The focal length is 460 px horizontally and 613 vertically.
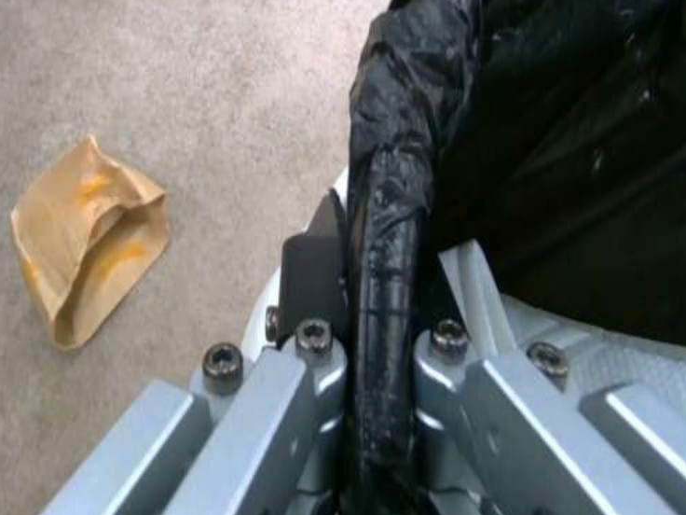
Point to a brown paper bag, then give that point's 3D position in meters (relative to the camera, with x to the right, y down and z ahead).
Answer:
[89,234], at (-0.268, -0.018, 0.465)

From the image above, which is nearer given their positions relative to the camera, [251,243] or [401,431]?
[401,431]

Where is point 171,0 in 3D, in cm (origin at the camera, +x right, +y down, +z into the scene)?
(-28.2, -31.8, 72.2)

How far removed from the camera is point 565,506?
69 mm

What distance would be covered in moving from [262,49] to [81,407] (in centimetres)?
49.1

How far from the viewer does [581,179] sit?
0.198 m

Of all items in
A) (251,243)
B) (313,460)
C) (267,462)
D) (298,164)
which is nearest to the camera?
(267,462)

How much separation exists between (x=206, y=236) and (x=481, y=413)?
51.5 centimetres

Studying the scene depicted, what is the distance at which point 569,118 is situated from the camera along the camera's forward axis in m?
0.181

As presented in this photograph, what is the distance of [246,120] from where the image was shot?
26.05 inches

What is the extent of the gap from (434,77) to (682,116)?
0.450ft

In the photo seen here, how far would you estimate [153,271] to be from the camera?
0.517 metres

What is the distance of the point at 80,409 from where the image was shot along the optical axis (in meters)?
0.436

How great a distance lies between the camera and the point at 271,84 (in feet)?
2.330

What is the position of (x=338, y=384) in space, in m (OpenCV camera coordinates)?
(-0.001, 0.019, 0.091)

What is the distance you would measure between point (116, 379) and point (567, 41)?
456 mm

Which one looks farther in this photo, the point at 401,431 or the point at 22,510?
the point at 22,510

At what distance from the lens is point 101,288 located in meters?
0.476
